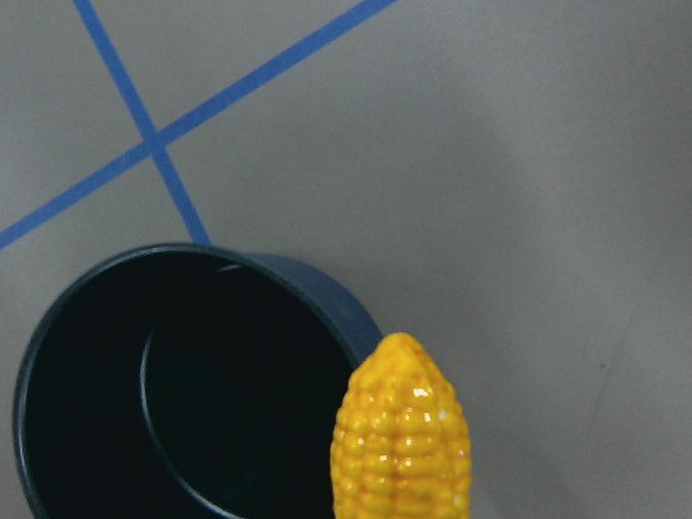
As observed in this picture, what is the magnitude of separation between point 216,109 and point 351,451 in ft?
0.775

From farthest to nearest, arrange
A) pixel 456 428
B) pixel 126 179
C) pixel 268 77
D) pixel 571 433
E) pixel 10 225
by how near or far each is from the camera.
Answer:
pixel 10 225 → pixel 126 179 → pixel 268 77 → pixel 571 433 → pixel 456 428

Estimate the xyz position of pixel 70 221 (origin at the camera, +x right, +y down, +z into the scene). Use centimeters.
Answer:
(-17.2, -2.4, 34.2)

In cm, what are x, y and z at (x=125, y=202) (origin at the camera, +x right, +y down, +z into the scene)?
(-13.4, -3.5, 33.2)

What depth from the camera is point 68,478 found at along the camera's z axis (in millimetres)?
266

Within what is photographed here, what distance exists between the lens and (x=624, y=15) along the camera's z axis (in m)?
0.262

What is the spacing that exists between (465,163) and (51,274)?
263mm

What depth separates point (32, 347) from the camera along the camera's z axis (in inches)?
9.47

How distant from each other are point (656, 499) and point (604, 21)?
0.775ft

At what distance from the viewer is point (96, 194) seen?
33.7 cm

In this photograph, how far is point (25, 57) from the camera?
0.346 m

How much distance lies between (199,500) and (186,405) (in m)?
0.055

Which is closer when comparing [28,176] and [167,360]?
[167,360]

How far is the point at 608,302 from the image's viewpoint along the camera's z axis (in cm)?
26.8

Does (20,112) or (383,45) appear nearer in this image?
(383,45)

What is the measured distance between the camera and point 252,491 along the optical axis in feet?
1.005

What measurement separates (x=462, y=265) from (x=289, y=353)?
106 millimetres

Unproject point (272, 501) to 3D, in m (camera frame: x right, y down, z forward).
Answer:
(-0.041, 0.136, 0.303)

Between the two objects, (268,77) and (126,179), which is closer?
(268,77)

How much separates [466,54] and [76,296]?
221 millimetres

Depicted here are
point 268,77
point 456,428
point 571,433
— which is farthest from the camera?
point 268,77

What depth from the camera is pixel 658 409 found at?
0.264 metres

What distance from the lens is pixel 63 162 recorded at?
34.2 cm
